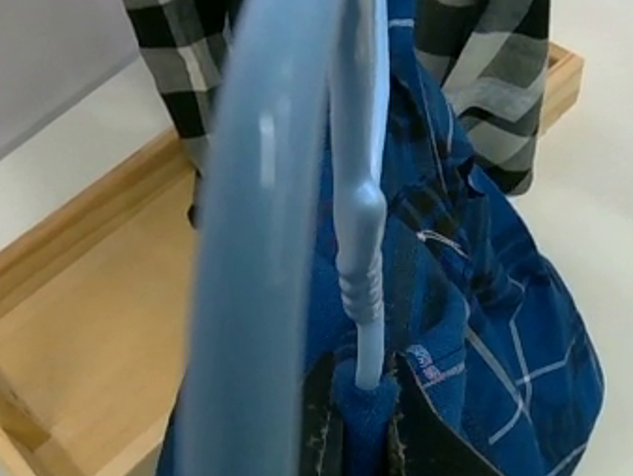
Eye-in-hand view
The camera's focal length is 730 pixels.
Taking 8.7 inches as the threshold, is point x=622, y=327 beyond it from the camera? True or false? True
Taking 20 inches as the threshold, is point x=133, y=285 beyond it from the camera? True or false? True
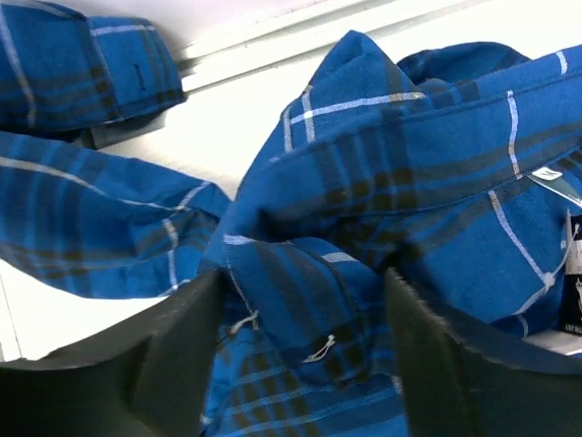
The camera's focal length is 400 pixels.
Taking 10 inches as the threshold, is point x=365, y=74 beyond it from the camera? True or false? False
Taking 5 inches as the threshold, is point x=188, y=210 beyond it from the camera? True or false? True
